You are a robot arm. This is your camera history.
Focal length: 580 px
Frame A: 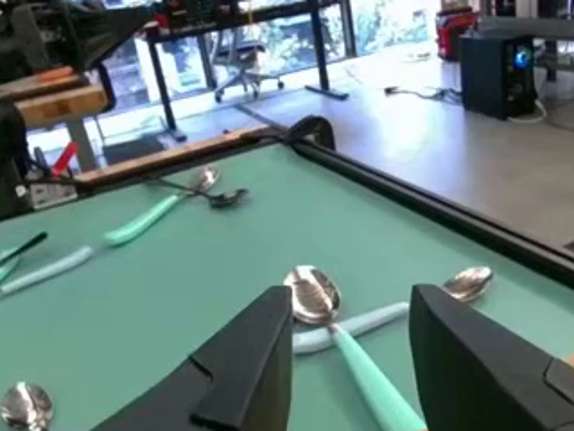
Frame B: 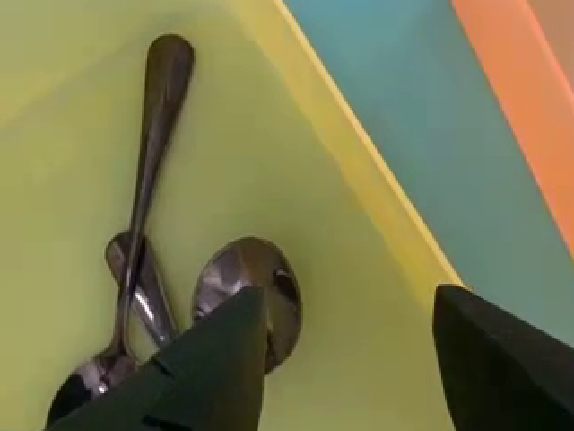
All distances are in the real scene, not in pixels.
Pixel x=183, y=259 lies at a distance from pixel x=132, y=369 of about 4 cm.
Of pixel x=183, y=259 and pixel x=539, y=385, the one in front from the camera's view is pixel x=539, y=385.
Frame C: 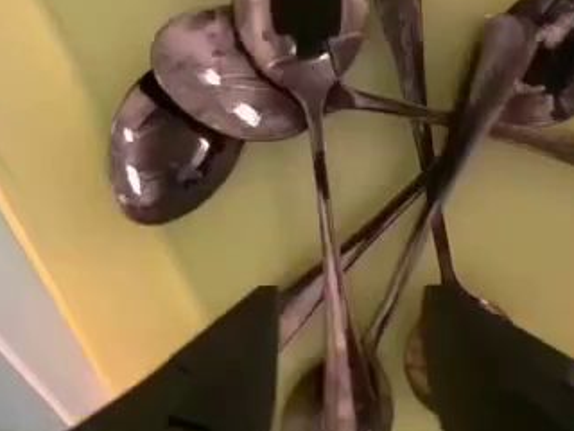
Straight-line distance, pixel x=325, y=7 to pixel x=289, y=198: 6 cm.
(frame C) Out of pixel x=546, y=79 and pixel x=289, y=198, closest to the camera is pixel x=546, y=79.
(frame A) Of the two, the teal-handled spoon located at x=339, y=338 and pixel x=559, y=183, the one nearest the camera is the teal-handled spoon located at x=339, y=338.
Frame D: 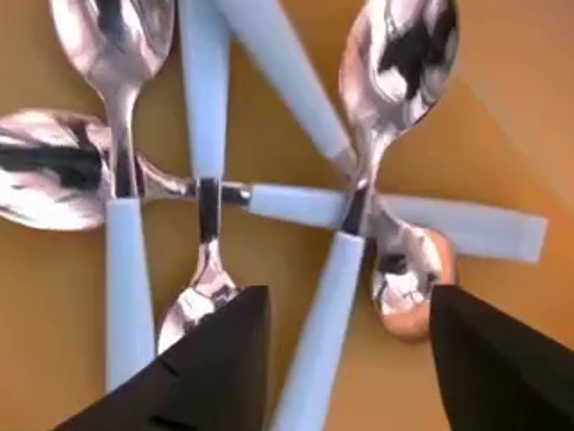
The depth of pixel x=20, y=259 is 15 cm.
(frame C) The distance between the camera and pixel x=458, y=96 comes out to 18 cm.
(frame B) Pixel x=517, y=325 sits 9 cm from the camera.
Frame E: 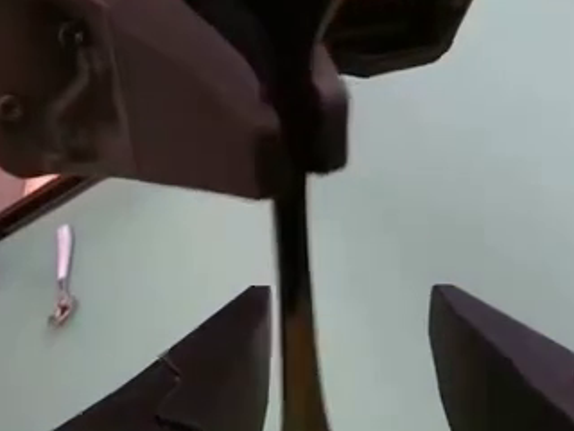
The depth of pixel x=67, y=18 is 11 cm.
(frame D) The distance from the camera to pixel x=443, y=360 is 10 cm.
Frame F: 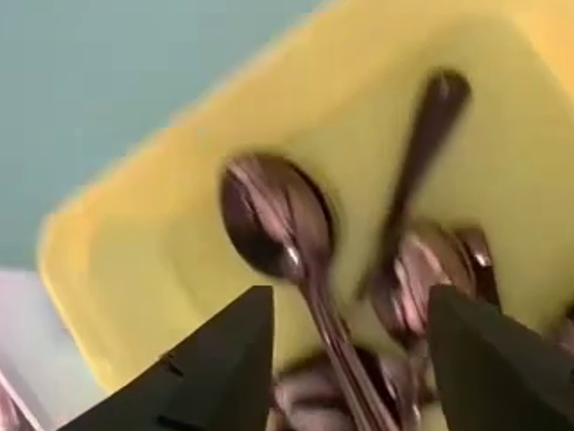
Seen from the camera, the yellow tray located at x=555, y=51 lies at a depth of 20 cm.
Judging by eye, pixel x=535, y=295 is 20 cm from the camera.
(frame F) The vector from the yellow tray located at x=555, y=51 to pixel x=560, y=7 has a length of 3 cm.
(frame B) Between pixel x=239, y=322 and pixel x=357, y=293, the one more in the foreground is pixel x=239, y=322.
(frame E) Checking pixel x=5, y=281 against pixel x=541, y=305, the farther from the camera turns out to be pixel x=5, y=281.
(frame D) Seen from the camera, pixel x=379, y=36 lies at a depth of 14 cm.
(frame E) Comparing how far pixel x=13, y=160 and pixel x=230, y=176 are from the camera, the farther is pixel x=13, y=160.
